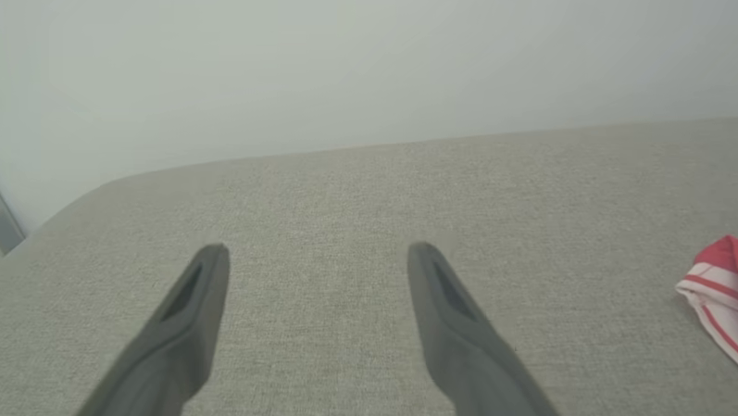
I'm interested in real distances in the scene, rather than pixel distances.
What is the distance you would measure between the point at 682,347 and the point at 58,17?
831 mm

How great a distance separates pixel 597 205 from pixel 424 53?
392mm

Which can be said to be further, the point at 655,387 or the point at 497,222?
the point at 497,222

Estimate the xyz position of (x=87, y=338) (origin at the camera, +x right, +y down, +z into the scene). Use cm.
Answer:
(-18.6, 8.6, 28.0)

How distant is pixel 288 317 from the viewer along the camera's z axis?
0.274m

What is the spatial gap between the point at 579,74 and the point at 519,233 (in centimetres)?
44.2

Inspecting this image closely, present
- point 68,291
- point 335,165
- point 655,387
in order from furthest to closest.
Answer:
1. point 335,165
2. point 68,291
3. point 655,387

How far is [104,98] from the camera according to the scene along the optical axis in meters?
0.710

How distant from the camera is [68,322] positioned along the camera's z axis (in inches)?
11.68

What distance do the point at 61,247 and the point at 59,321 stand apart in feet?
0.406

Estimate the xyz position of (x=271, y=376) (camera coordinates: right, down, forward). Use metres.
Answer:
(-0.052, 0.091, 0.237)

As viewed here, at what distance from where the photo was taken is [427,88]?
67.7 centimetres

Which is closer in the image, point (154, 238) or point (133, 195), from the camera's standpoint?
point (154, 238)

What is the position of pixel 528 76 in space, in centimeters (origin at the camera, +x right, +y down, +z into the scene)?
(22.6, -18.7, 66.4)

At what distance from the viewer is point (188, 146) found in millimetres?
748

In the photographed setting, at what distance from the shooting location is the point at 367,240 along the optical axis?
33.3cm

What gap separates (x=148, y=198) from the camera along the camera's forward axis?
0.458m

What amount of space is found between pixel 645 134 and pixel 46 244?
0.583 m

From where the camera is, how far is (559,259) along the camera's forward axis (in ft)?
0.952

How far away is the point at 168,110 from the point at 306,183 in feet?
1.345

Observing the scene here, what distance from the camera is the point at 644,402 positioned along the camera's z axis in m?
0.208

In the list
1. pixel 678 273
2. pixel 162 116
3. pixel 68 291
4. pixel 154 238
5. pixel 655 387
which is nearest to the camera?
pixel 655 387

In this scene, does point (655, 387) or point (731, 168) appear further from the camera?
point (731, 168)
